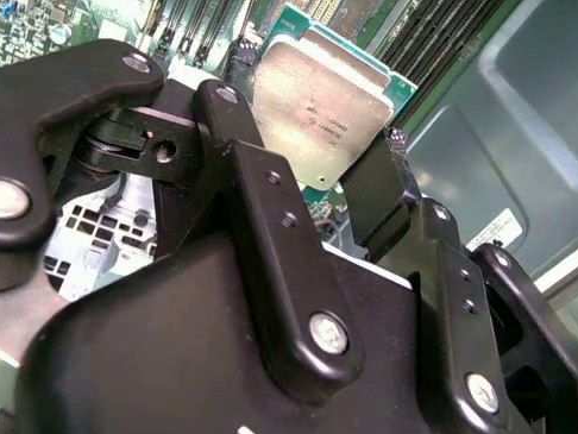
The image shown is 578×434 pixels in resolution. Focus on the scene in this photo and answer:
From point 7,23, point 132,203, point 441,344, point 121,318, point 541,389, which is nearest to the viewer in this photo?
point 121,318

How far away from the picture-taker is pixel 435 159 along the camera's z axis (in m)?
0.272

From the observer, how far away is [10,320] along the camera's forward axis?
0.063 meters

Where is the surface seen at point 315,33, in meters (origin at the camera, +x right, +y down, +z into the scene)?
(0.008, -0.056, 0.144)

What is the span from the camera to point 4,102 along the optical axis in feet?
0.246

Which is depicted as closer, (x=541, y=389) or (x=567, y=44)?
(x=541, y=389)

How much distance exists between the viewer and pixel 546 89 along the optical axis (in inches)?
8.62

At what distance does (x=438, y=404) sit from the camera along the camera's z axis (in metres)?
0.076

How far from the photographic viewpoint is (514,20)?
0.253 m

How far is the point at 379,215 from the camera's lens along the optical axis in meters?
0.145

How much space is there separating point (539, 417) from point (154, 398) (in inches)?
3.39

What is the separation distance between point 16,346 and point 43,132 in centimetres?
3.5

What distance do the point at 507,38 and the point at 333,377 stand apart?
0.824ft

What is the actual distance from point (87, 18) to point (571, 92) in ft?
0.792

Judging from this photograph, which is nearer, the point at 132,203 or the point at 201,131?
the point at 201,131

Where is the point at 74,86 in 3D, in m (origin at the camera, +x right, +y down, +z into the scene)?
(-0.041, -0.025, 0.088)

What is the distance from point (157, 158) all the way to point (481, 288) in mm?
81

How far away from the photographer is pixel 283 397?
67 mm

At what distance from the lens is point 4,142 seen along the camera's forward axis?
0.225 feet

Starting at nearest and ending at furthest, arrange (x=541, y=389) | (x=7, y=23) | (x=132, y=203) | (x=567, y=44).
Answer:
(x=541, y=389)
(x=567, y=44)
(x=7, y=23)
(x=132, y=203)

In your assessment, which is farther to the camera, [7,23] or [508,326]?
[7,23]

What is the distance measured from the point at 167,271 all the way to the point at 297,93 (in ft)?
0.292

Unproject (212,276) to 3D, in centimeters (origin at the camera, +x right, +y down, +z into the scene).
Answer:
(-1.3, 1.0, 7.7)
